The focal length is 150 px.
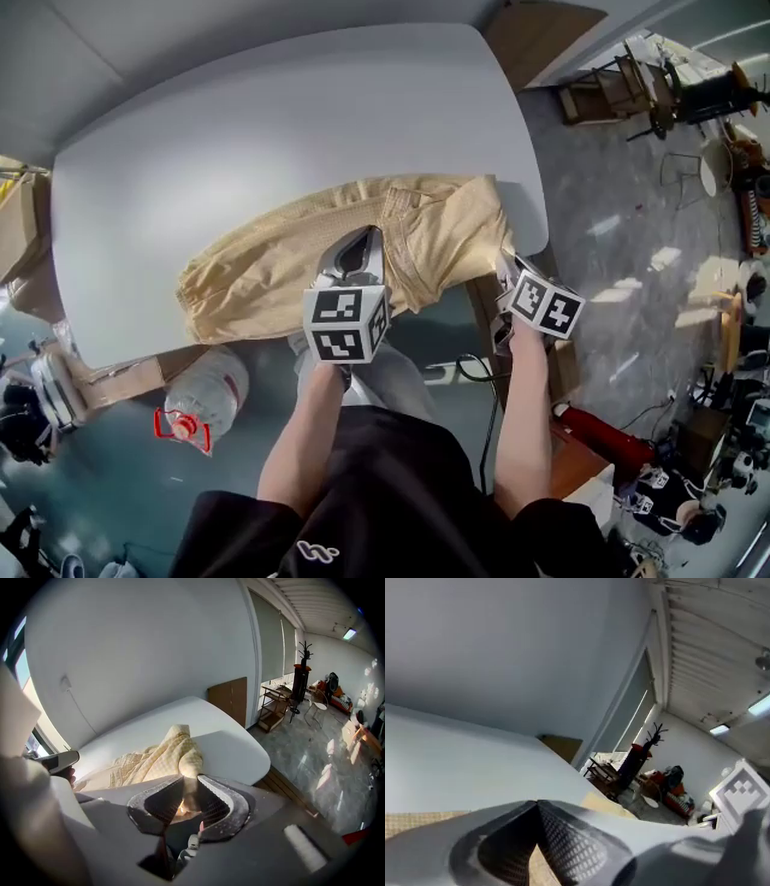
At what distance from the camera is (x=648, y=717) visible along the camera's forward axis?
497.6 centimetres

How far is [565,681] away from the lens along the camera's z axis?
922 millimetres

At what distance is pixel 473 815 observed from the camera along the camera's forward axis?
6.4cm

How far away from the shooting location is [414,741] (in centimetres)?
21.2

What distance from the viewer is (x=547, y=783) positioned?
39.4cm

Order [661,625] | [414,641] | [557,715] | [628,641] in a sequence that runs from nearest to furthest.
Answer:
[414,641], [557,715], [628,641], [661,625]

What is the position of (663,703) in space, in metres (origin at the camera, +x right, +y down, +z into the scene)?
(2.649, -0.828, 4.566)

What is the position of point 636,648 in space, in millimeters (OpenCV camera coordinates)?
(668, -876, 1548)

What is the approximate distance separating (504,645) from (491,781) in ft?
1.771

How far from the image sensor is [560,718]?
1.073 metres

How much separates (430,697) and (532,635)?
511 mm

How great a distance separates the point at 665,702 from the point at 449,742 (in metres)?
5.162

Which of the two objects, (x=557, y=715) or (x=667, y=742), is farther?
(x=667, y=742)

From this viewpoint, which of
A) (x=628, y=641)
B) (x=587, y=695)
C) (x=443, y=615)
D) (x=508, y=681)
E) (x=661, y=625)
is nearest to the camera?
(x=443, y=615)

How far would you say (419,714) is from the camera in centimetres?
29.8

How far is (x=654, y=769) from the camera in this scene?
494.9 cm

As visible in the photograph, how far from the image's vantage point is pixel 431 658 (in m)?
0.328

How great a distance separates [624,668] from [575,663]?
0.806 m

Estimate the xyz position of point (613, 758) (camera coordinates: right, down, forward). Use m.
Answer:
(0.954, 0.678, 4.038)

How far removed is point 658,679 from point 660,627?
62.43 inches

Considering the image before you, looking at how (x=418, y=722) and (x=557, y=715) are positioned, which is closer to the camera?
(x=418, y=722)

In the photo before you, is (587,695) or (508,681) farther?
(587,695)

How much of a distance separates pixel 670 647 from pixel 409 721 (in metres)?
3.041
